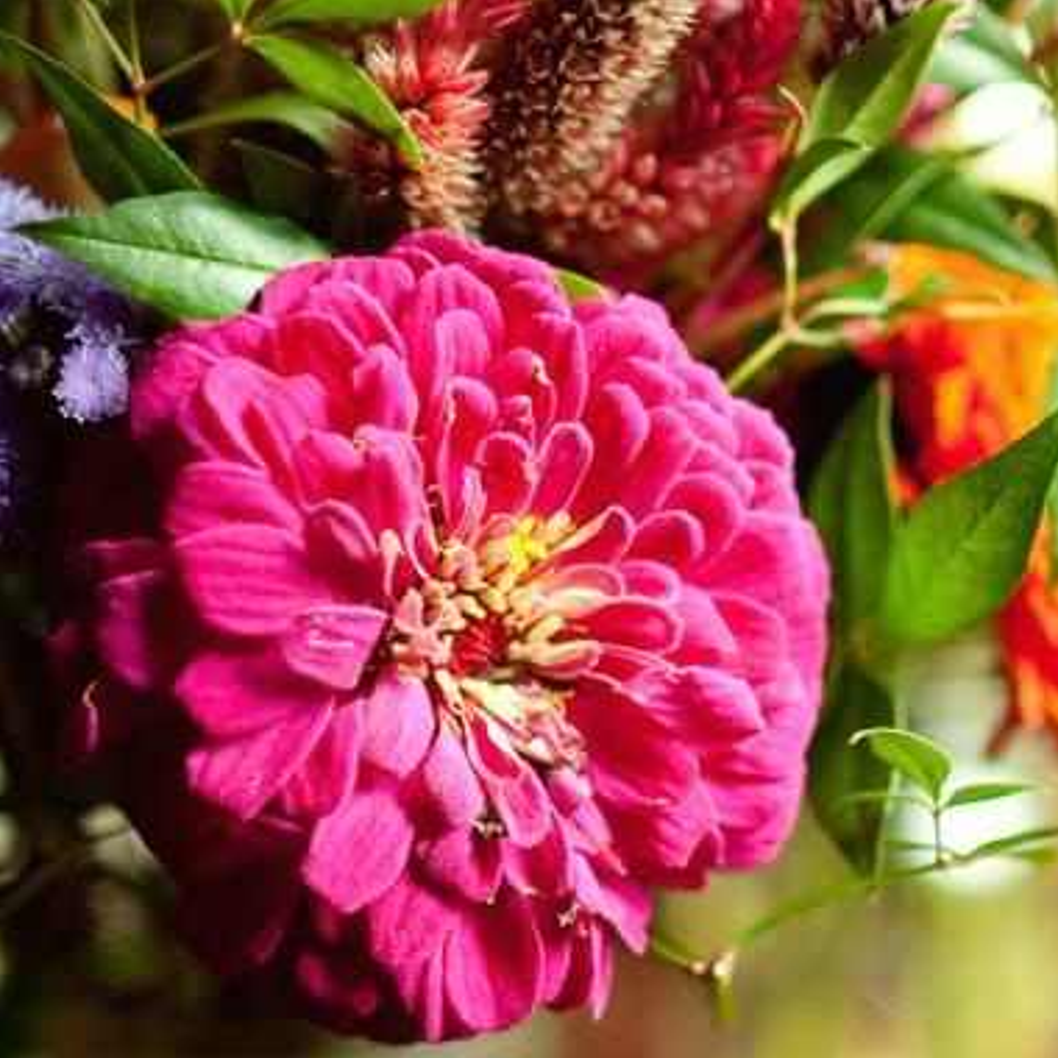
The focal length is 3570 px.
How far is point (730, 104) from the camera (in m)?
0.452
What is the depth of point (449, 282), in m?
0.427
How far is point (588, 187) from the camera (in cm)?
45.6
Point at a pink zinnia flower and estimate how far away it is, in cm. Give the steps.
Pixel: (441, 636)
Edge pixels: (432, 235), (446, 1031)
Span in the image = sqrt((446 - 432)^2 + (1031 - 235)^2) = 796 px
Physical span ≈ 9.5 cm
Distance from the camera = focal length * physical span / span in the image = 3570 * 9.5 / 796 = 42.6 cm
